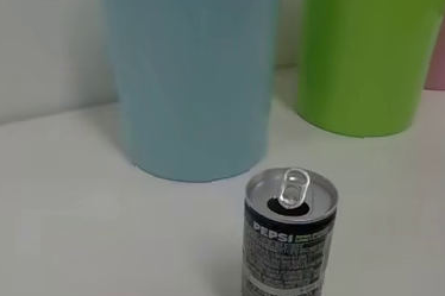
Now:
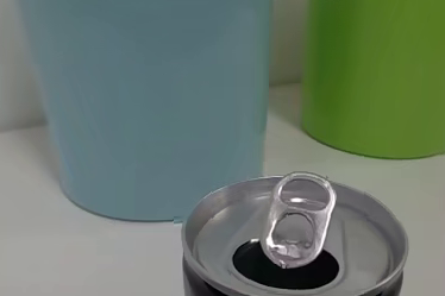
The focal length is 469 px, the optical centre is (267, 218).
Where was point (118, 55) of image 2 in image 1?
[181, 78]
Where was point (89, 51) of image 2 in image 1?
[163, 75]
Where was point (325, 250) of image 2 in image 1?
[304, 201]
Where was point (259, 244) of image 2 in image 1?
[277, 199]
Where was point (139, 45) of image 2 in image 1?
[195, 72]
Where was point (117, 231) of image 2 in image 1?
[173, 188]
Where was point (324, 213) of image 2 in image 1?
[304, 186]
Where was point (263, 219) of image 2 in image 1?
[278, 187]
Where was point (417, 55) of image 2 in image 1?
[379, 64]
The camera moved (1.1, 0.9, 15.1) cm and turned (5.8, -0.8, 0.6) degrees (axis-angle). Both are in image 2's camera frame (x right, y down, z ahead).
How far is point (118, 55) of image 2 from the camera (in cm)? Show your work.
Same point in image 1: (181, 78)
Lens distortion: small
Corrected for the turn = (181, 78) rotated by (-5.8, 0.8, -0.6) degrees = (189, 129)
Parallax in y = 129 − 55 = 74 px
Pixels from centre = 129 − 218 = -89 px
Depth = (focal length × move down − pixels from centre × move ahead) / parallax = (469 × 0.9 − (-89) × 15.1) / 74 = (422.1 − (-1343.9)) / 74 = 1766 / 74 = 23.9 cm
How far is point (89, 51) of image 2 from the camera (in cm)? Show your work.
Same point in image 1: (163, 75)
Lens distortion: small
Corrected for the turn = (163, 75) rotated by (-5.8, 0.8, -0.6) degrees = (171, 127)
Parallax in x = 171 − 89 = 82 px
Pixels from centre = 171 − 267 = -96 px
Depth = (focal length × move right − pixels from centre × move ahead) / parallax = (469 × 1.1 − (-96) × 15.1) / 82 = (515.9 − (-1449.6)) / 82 = 1965.5 / 82 = 24.0 cm
